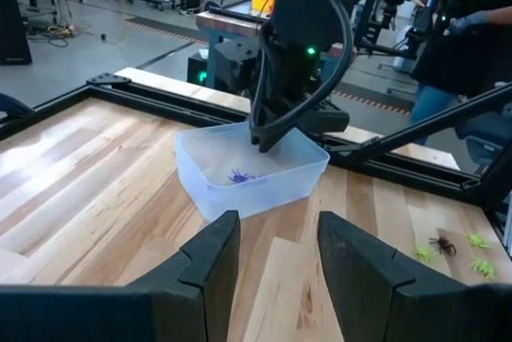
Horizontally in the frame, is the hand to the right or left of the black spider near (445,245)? left
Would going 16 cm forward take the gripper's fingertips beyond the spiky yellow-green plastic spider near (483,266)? no
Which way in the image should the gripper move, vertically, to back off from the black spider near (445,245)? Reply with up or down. up
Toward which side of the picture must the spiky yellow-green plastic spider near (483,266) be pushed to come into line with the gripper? left
